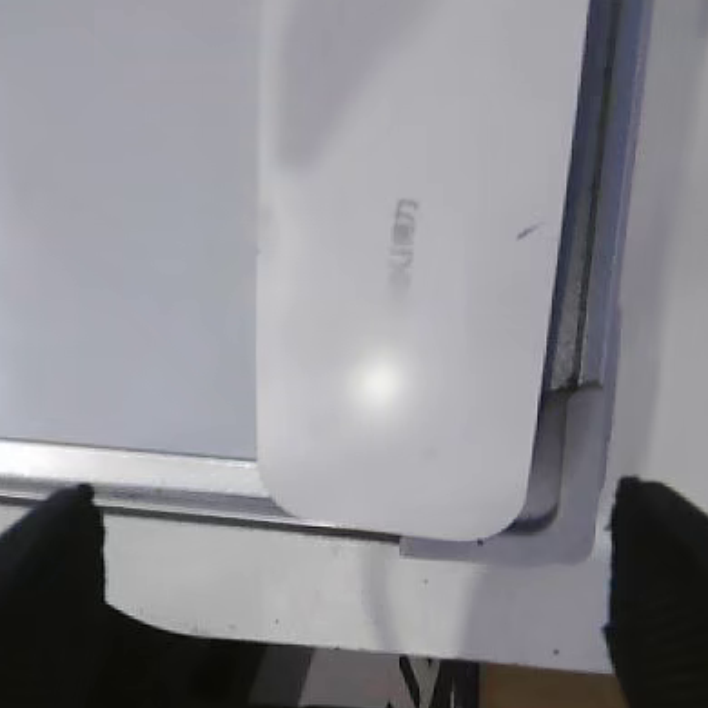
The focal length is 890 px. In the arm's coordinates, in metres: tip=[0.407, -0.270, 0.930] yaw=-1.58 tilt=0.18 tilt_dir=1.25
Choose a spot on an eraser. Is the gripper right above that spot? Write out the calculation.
Eraser: pixel (413, 222)
Spot straight below the gripper: (400, 358)
Offset right in the image ≈ 0.002 m
Offset up in the image ≈ 0.029 m
Image right, in the arm's axes = (cos(yaw), sin(yaw)) = (cos(-1.58), sin(-1.58)) = (-0.009, -1.000)
Image up, in the arm's axes = (-sin(yaw), cos(yaw)) = (1.000, -0.009)
Move = offset right × image right + offset up × image up = 0.002 × (-0.009, -1.000) + 0.029 × (1.000, -0.009) = (0.029, -0.002) m
Goal = tip + move = (0.407, -0.270) + (0.029, -0.002) = (0.436, -0.272) m
Length of the move = √(0.029² + (-0.002)²) = 0.029 m
Lined up (within 0.02 m)? 0.029 ≥ 0.02, so no
